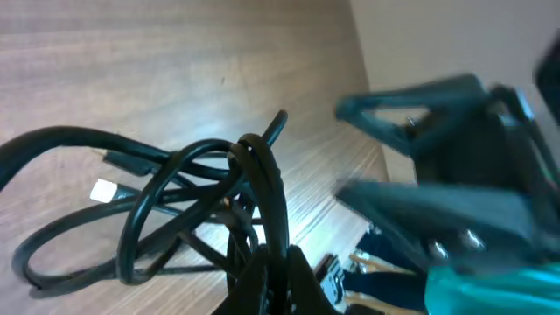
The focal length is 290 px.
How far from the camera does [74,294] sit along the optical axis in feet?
0.918

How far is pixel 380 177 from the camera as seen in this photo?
847mm

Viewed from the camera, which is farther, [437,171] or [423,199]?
[437,171]

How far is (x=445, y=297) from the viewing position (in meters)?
1.138

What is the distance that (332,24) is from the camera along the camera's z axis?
2.249 feet

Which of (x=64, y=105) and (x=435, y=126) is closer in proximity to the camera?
(x=435, y=126)

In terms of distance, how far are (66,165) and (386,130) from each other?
300 millimetres

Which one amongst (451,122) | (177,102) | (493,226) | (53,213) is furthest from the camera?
(177,102)

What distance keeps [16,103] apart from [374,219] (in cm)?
32.0

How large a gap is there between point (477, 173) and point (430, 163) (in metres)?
0.036

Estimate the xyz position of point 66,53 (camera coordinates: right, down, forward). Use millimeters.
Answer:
(-218, -107, 286)

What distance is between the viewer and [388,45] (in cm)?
75.1

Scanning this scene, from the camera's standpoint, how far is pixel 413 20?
2.283 ft

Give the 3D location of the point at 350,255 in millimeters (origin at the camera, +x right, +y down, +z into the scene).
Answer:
(170, 236, 691)

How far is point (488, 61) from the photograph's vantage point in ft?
2.098

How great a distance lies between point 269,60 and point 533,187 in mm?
450

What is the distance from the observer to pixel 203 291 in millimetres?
387

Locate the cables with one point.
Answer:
(176, 201)
